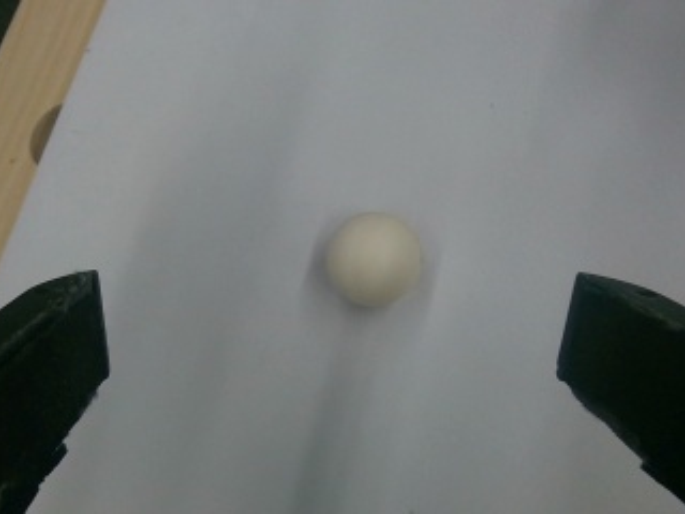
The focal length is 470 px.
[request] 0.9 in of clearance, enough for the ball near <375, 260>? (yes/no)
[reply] no
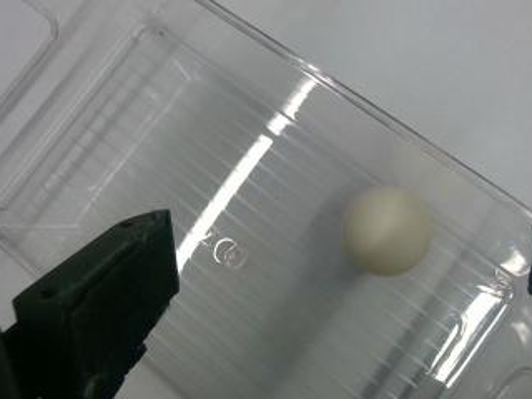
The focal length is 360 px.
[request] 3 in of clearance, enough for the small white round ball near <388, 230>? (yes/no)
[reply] yes
